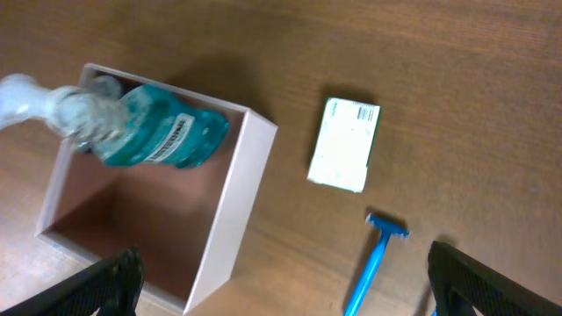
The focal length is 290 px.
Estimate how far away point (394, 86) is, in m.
0.303
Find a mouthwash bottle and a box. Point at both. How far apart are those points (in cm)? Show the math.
Mouthwash bottle: pixel (141, 128), depth ≈ 22.3 cm
Box: pixel (164, 209), depth ≈ 36.3 cm
Gap across the image ≈ 9.7 cm
Depth gap = 36.3 - 22.3 = 14.0 cm
Distance = √(gap across the image² + depth gap²) = √(9.7² + 14.0²) = 17.0 cm
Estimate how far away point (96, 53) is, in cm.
41.1
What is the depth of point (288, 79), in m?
0.334
